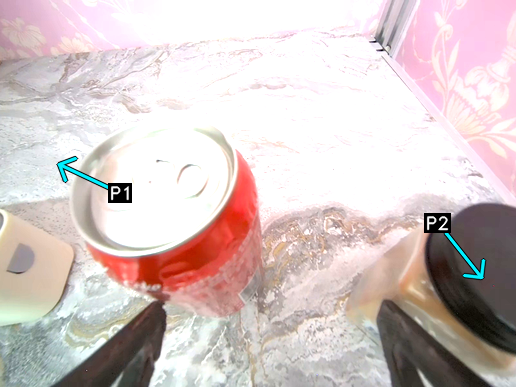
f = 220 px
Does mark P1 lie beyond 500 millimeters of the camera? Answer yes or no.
No
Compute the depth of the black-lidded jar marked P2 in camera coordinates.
I'd estimate 63 millimeters.
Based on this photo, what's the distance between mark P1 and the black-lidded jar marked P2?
It comes to 332 millimeters.
